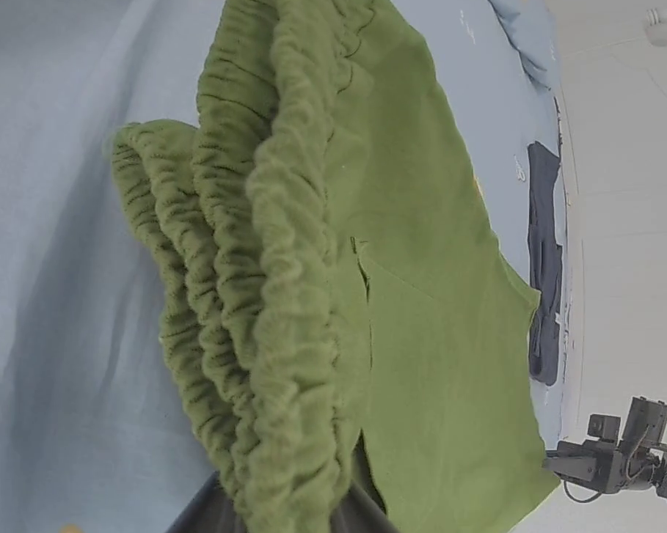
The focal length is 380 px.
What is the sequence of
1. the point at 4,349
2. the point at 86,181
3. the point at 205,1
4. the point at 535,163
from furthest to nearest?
the point at 535,163, the point at 205,1, the point at 86,181, the point at 4,349

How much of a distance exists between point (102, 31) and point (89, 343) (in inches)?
4.08

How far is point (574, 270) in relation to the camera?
96.9cm

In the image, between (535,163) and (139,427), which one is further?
(535,163)

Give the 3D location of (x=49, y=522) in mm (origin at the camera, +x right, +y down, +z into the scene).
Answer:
(-83, 78, 80)

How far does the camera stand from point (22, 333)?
83mm

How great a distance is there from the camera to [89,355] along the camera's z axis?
0.098 meters

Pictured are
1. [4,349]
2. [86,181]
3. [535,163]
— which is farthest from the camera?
[535,163]

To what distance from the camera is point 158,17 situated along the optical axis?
117 millimetres

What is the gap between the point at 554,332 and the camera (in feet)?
2.103

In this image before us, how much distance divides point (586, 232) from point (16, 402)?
1201 mm

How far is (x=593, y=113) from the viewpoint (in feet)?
3.385

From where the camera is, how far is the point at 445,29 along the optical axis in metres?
0.369

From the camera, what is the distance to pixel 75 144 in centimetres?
9.6

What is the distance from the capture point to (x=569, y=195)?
3.379ft

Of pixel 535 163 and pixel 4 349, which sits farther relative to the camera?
pixel 535 163

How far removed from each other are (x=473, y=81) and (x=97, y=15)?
42.9 centimetres

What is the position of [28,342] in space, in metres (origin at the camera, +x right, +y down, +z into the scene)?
(-0.084, 0.021, 0.084)

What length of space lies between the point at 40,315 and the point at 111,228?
0.035 m

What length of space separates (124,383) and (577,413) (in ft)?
3.507

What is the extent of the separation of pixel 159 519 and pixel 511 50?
904 millimetres

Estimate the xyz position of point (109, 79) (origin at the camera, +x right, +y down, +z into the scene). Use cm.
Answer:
(-7.2, -6.2, 10.4)

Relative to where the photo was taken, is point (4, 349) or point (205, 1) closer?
point (4, 349)
